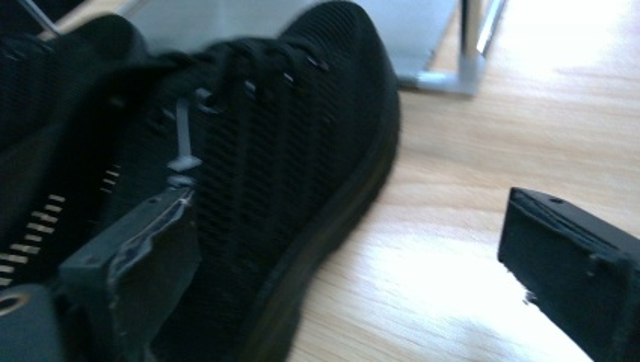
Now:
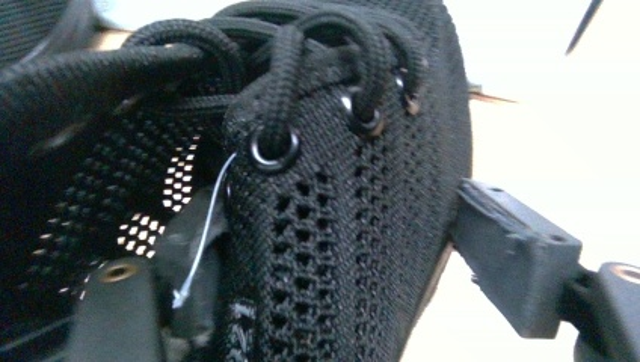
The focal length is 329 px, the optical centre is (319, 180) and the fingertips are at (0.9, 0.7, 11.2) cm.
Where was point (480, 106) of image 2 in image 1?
[418, 97]
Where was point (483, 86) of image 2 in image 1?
[419, 82]
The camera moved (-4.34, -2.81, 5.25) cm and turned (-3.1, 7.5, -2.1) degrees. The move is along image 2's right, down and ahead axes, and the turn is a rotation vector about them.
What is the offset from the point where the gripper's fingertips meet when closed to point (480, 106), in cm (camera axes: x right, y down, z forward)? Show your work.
Match in image 1: (418, 97)
Lens distortion: small
Corrected for the turn = (418, 97) rotated by (3.1, -7.5, 2.1) degrees = (377, 84)
Parallax in x = 377 - 480 = -103 px
Pixels from centre = 377 - 319 = 58 px
Depth = (focal length * move right - pixels from centre * move ahead) / parallax = (329 * (-4.34) - 58 * 5.25) / (-103) = (-1427.86 - 304.5) / (-103) = -1732.36 / (-103) = 16.8 cm
Right of the camera = (x - centre x) * depth / focal length = (480 - 319) * 16.8 / 329 = 8.2 cm
Down from the camera = (y - centre y) * depth / focal length = (106 - 180) * 16.8 / 329 = -3.8 cm
Offset = (right, down, depth) - fingertips = (8.2, -3.8, 16.8) - (0.9, 0.7, 11.2) = (7.3, -4.5, 5.6) cm
If I closed now, would that point be between the fingertips? no
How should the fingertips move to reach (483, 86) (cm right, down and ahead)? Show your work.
Match in image 1: (419, 82)
Lens distortion: small
Corrected for the turn = (419, 82) rotated by (3.1, -7.5, 2.1) degrees = (379, 69)
Parallax in x = 379 - 483 = -104 px
Pixels from centre = 379 - 319 = 60 px
Depth = (focal length * move right - pixels from centre * move ahead) / parallax = (329 * (-4.34) - 60 * 5.25) / (-104) = (-1427.86 - 315) / (-104) = -1742.86 / (-104) = 16.8 cm
Right of the camera = (x - centre x) * depth / focal length = (483 - 319) * 16.8 / 329 = 8.4 cm
Down from the camera = (y - centre y) * depth / focal length = (86 - 180) * 16.8 / 329 = -4.8 cm
Offset = (right, down, depth) - fingertips = (8.4, -4.8, 16.8) - (0.9, 0.7, 11.2) = (7.5, -5.5, 5.6) cm
If I closed now, would that point be between the fingertips? no
